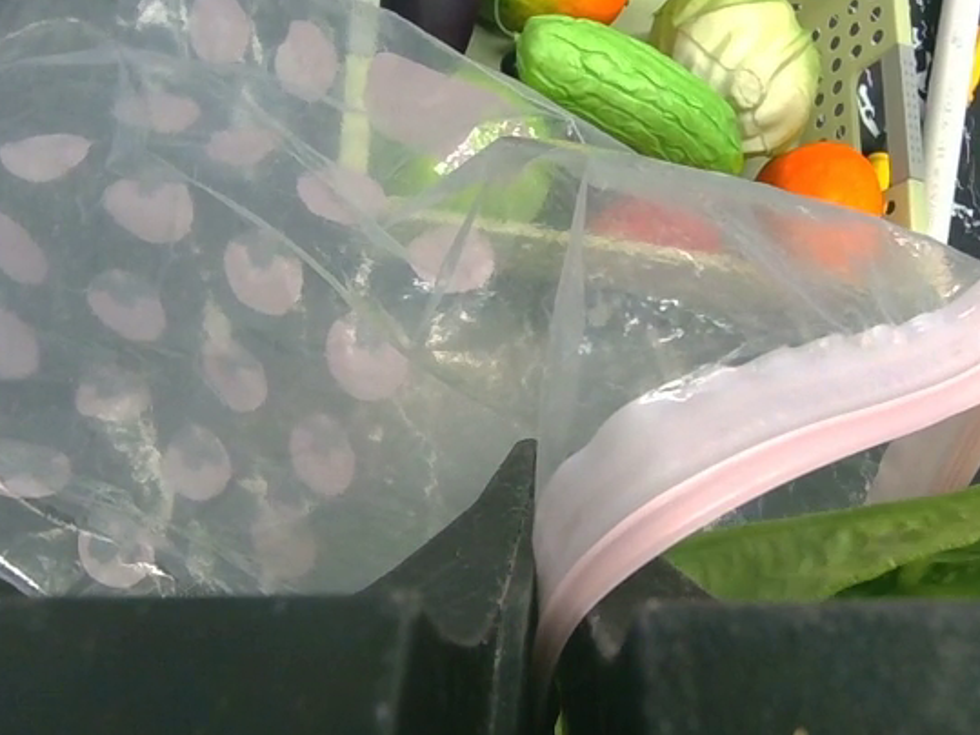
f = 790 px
Is the cucumber seen at x=586, y=62's width under 9 cm? Reply YES or NO.
Answer:
YES.
length the cucumber seen at x=586, y=62 please
Answer:
11.8 cm.
